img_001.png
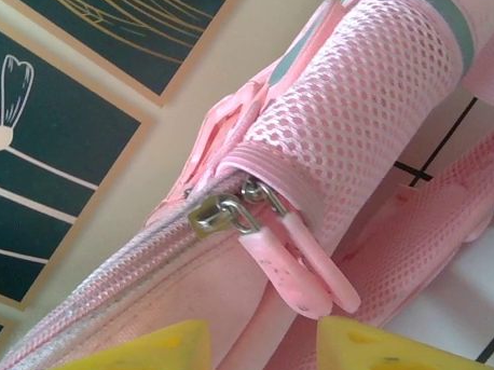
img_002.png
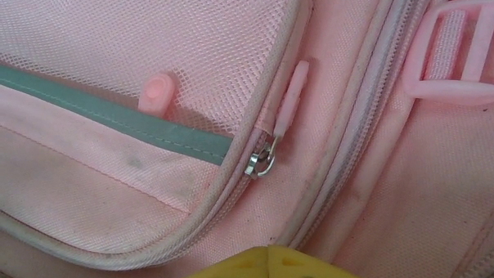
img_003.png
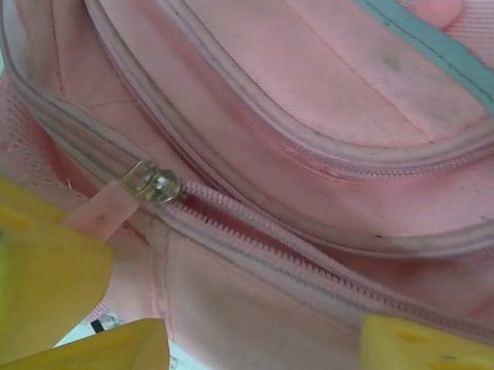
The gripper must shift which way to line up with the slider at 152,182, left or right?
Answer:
left
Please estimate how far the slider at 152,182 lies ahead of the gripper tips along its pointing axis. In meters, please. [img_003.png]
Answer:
about 0.035m
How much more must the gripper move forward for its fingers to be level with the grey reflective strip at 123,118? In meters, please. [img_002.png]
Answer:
about 0.049m
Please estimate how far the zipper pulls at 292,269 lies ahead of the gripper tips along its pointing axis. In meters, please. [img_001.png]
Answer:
about 0.040m
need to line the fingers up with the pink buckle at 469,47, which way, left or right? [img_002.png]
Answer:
right
